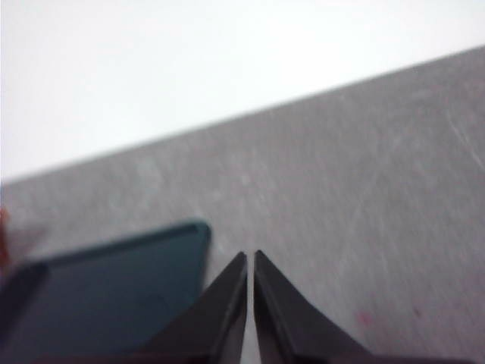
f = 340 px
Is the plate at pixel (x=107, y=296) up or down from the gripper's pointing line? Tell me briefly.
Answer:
It's down in the gripper's frame.
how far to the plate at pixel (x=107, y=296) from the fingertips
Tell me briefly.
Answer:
Looks like 28.2 cm.
